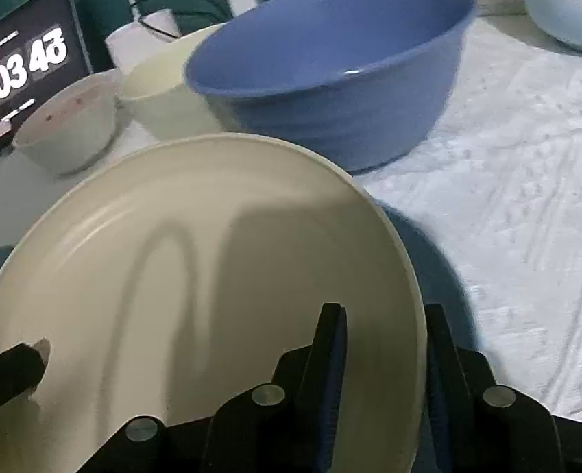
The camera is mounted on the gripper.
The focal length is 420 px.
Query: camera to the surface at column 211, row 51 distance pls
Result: The surface at column 211, row 51 sits about 0.242 meters away.
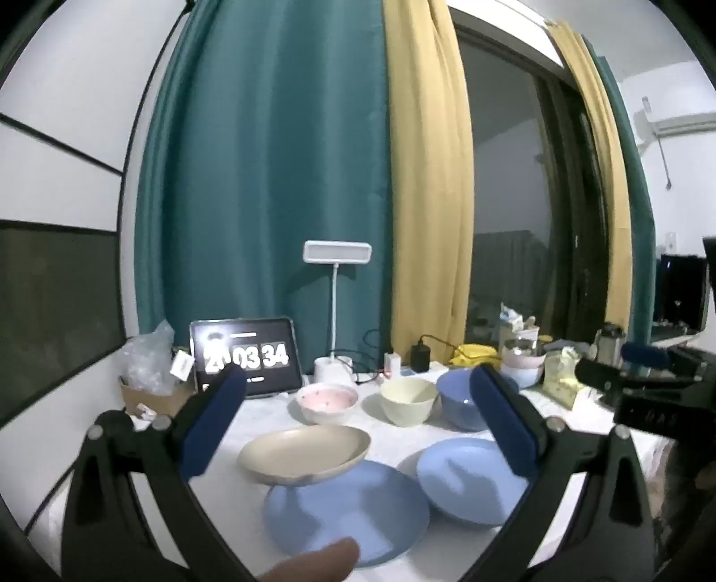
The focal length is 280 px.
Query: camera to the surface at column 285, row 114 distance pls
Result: The surface at column 285, row 114 sits about 0.587 meters away.
